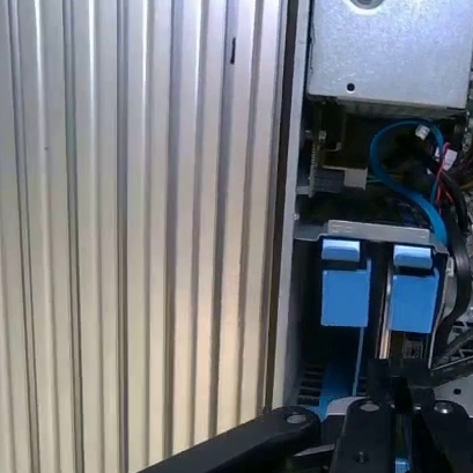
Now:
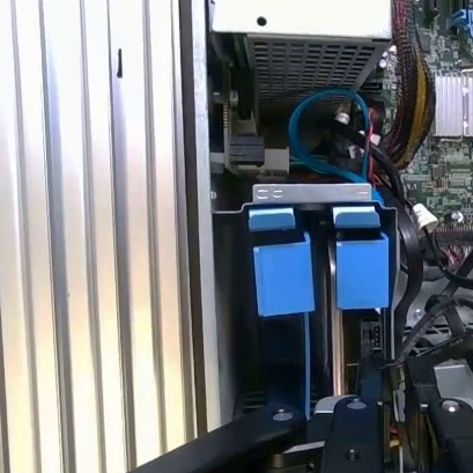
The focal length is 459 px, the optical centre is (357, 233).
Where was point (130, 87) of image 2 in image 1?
[239, 76]
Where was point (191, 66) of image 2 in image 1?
[288, 125]
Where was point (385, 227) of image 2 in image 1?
[437, 264]
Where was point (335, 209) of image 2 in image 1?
[396, 248]
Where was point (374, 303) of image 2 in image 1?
[417, 328]
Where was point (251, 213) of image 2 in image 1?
[325, 243]
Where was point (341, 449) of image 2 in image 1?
on the gripper
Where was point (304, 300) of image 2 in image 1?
[360, 316]
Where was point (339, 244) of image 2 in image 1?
[395, 277]
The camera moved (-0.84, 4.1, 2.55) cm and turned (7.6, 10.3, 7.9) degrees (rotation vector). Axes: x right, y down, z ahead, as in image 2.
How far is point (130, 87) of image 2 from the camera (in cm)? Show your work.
In image 1: (239, 76)
Lens distortion: small
With the camera's turn undone = (239, 76) rotated by (-7.6, -10.3, -7.9) degrees = (134, 157)
Disparity in y = 157 - 87 = 70 px
Pixels from centre = 157 - 233 = -76 px
Depth = (focal length · move down - pixels from centre · move ahead) / disparity = (459 · 4.1 - (-76) · 2.55) / 70 = (1881.9 - (-193.8)) / 70 = 2075.7 / 70 = 29.7 cm
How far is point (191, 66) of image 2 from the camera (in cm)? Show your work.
In image 1: (288, 125)
Lens distortion: small
With the camera's turn undone = (288, 125) rotated by (-7.6, -10.3, -7.9) degrees = (192, 201)
Disparity in y = 201 - 66 = 135 px
Pixels from centre = 201 - 233 = -32 px
Depth = (focal length · move down - pixels from centre · move ahead) / disparity = (459 · 4.1 - (-32) · 2.55) / 135 = (1881.9 - (-81.6)) / 135 = 1963.5 / 135 = 14.5 cm
